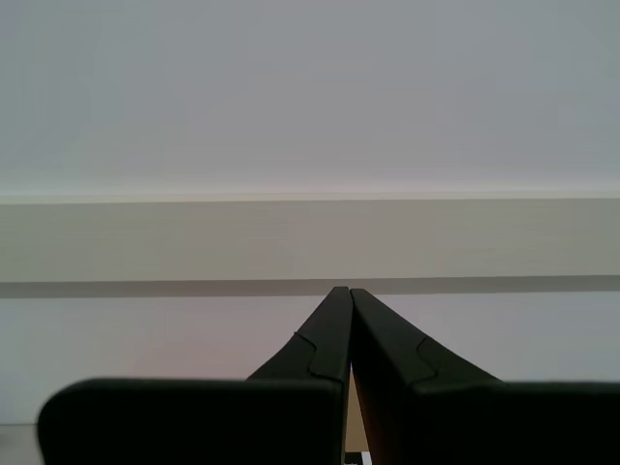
The distance from the camera to pixel [399, 222] is 18 inches.
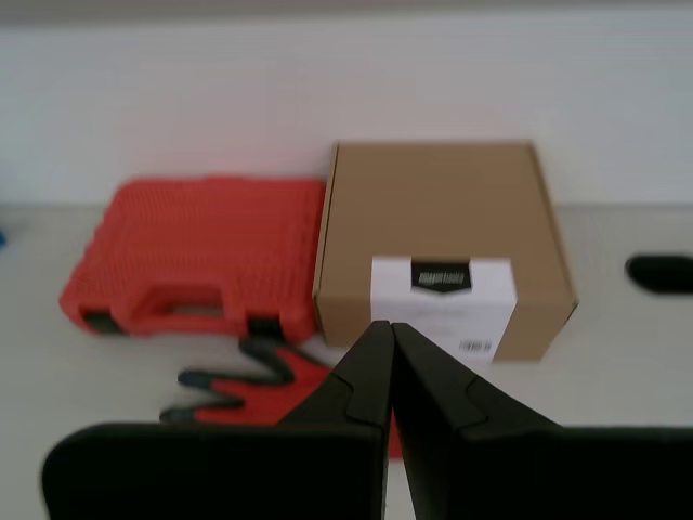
The distance from the camera to pixel [418, 268] is 14 inches.
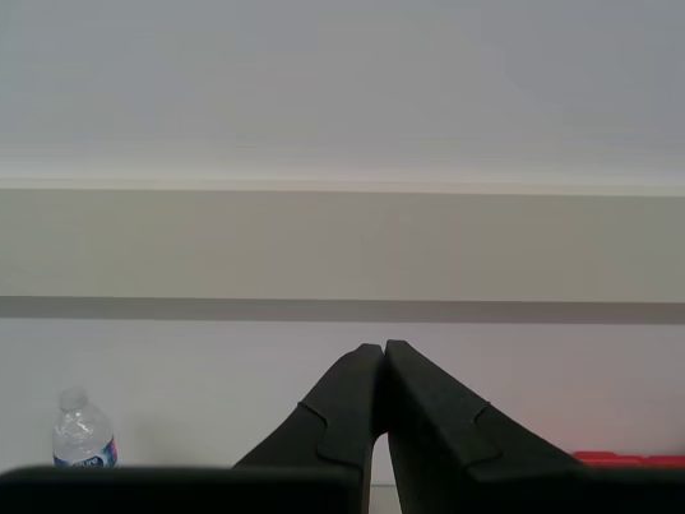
The distance from the camera to pixel [683, 174] is 19 inches.
